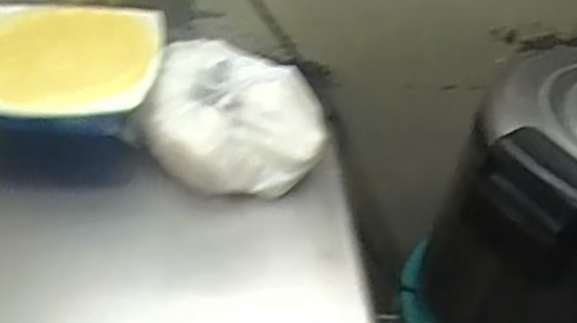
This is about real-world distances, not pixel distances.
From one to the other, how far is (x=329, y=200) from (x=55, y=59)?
34.4cm

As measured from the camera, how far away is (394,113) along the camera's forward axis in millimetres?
1077

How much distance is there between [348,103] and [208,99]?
0.34 m

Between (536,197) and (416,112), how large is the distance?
0.39 m

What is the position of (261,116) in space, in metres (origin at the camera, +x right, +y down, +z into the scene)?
(-0.030, -0.049, 0.757)

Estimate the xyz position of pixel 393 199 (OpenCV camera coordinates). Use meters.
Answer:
(0.162, 0.060, 1.102)

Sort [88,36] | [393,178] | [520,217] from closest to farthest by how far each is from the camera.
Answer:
1. [520,217]
2. [88,36]
3. [393,178]

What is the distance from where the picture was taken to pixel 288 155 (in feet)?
2.43

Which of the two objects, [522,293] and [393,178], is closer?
[522,293]

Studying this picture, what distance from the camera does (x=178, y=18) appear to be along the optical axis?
898 mm

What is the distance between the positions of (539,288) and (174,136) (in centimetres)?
42.1

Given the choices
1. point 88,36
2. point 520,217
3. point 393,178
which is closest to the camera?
point 520,217

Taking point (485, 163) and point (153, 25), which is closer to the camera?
point (485, 163)

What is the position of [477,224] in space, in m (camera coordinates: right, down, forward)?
(0.205, 0.069, 0.782)

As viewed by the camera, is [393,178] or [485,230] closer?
[485,230]

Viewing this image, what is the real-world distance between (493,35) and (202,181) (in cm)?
45.6

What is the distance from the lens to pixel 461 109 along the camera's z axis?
1.07 metres

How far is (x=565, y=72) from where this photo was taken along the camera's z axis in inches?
34.10

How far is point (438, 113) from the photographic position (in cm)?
108.7

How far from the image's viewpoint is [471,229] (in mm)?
794

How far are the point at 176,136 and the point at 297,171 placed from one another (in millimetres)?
134

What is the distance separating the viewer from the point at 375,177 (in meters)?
1.08

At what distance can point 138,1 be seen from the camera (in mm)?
883
